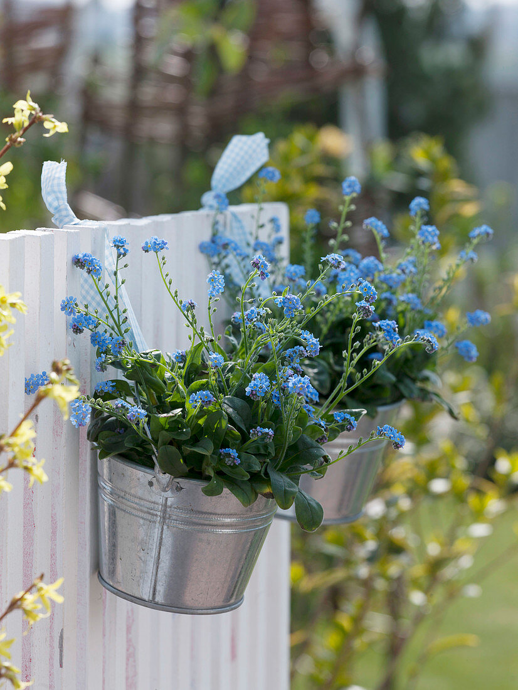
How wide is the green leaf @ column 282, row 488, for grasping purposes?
2 cm
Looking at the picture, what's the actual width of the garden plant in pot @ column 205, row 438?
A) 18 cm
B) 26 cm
B
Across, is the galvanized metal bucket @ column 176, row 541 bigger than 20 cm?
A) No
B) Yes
A
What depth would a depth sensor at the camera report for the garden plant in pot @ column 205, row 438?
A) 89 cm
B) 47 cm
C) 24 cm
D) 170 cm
A
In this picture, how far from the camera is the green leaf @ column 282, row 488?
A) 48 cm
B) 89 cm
B
